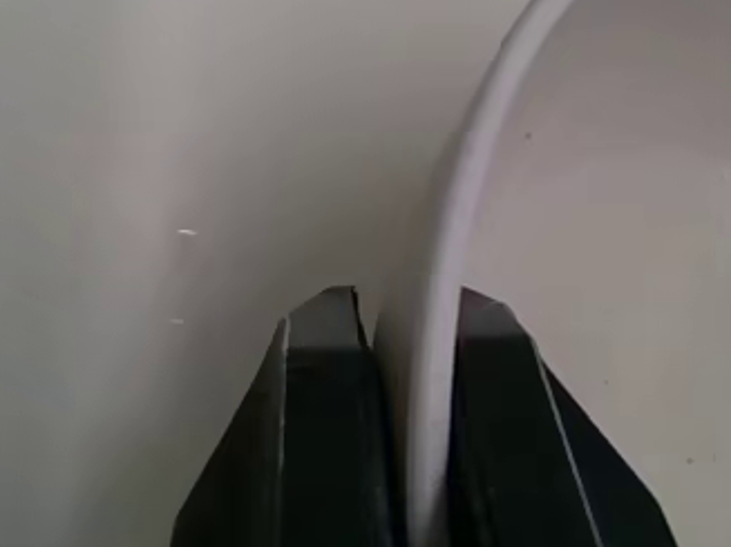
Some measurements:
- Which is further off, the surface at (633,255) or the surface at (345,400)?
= surface at (633,255)
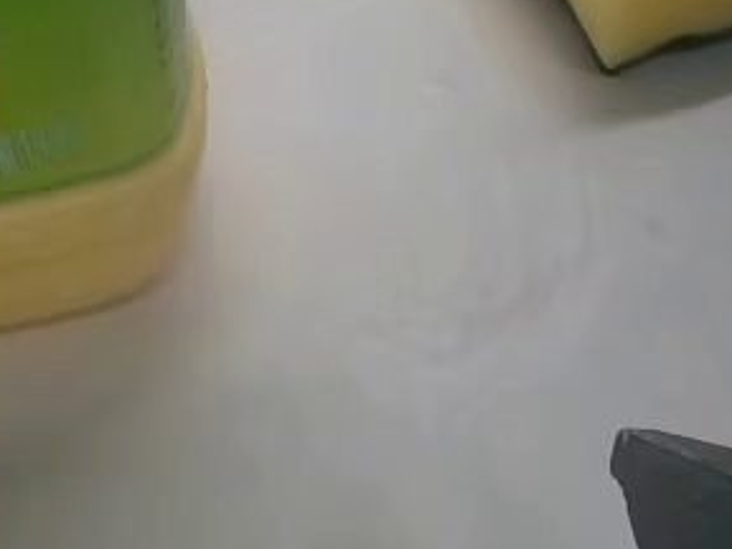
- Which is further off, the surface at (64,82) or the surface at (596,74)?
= surface at (596,74)
